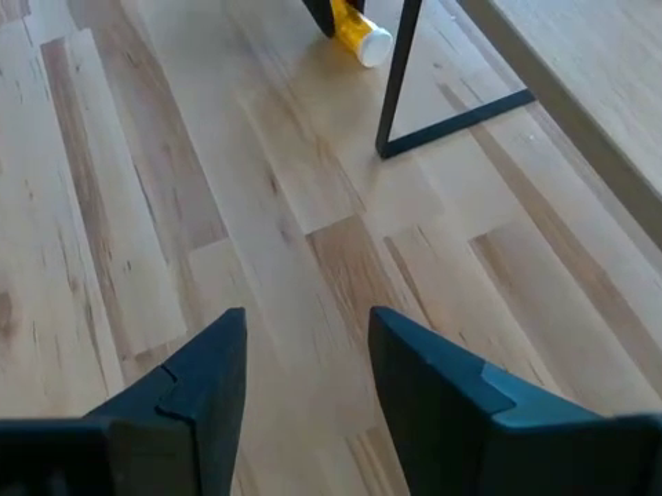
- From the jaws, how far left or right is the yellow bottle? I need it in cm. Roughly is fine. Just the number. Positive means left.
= -5
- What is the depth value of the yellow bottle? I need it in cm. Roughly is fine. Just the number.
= 32
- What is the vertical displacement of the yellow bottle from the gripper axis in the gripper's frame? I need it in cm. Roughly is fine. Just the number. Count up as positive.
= +9
